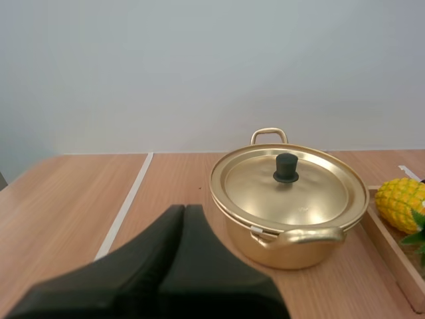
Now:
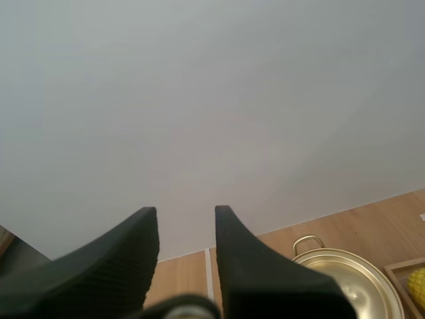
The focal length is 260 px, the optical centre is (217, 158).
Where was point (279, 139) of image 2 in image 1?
[271, 12]
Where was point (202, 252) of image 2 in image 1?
[144, 154]
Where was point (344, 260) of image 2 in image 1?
[308, 158]
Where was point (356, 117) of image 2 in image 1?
[361, 13]
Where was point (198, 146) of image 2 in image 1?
out of view
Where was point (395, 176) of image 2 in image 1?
[381, 119]
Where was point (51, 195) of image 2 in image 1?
out of view
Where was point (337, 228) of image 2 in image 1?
hidden
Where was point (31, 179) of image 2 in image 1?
out of view
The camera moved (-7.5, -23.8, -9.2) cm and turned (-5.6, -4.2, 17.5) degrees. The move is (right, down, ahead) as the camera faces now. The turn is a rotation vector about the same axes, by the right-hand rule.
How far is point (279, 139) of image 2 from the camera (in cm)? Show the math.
In image 1: (271, 12)
Lens distortion: small
With the camera's turn undone = (271, 12) rotated by (5.6, 4.2, -17.5) degrees = (241, -39)
Parallax in y = -39 - 139 = -178 px
Pixels from centre = -39 - 158 = -197 px
Depth = (focal length · move down - pixels from centre · move ahead) / parallax = (260 · (-23.8) - (-197) · (-9.2)) / (-178) = (-6188 - 1812.4) / (-178) = -8000.4 / (-178) = 44.9 cm
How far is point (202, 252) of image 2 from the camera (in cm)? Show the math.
In image 1: (144, 154)
Lens distortion: small
With the camera's turn undone = (144, 154) rotated by (5.6, 4.2, -17.5) degrees = (162, 148)
Parallax in y = 148 - 252 = -104 px
Pixels from centre = 148 - 158 = -10 px
Depth = (focal length · move down - pixels from centre · move ahead) / parallax = (260 · (-23.8) - (-10) · (-9.2)) / (-104) = (-6188 - 92) / (-104) = -6280 / (-104) = 60.4 cm
